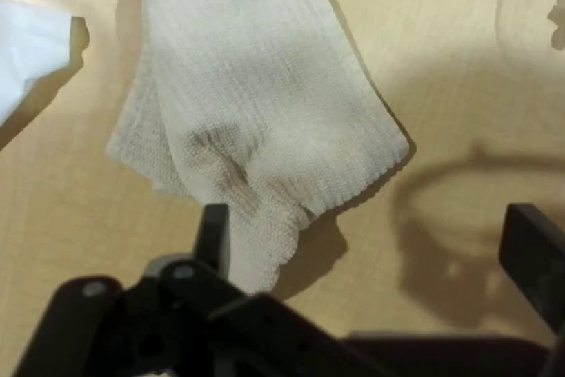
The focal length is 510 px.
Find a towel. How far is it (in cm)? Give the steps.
Position in the image: (271, 98)
Edges: (153, 185), (335, 11)
Span in the image = sqrt((335 - 153)^2 + (185 - 11)^2) = 252 px
Physical span: about 16.0 cm
Distance = focal length * physical span / span in the image = 510 * 16.0 / 252 = 32.4 cm
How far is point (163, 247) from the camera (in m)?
0.348
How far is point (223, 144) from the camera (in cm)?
29.7
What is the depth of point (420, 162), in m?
0.350
